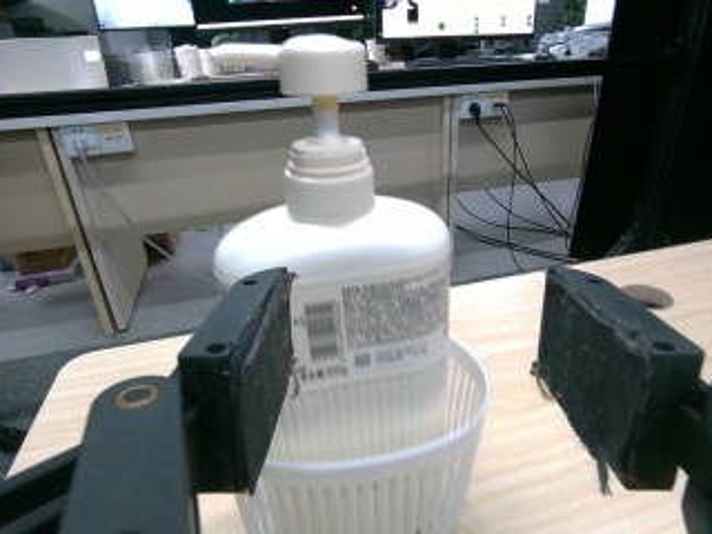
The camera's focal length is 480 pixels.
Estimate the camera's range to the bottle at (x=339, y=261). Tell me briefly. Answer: I'd estimate 0.6 feet.
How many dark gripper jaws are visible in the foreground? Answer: Two gripper jaws
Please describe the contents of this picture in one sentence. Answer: A white pump bottle stands in a white slatted container on a light wooden table, between two dark gripper jaws, with desks and monitors in the background.
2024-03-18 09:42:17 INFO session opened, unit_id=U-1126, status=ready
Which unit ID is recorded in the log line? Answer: The recorded unit ID is U-1126.
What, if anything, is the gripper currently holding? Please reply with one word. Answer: Nothing
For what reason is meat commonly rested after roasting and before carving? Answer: Resting allows the meat to retain more of its juices when it is carved.
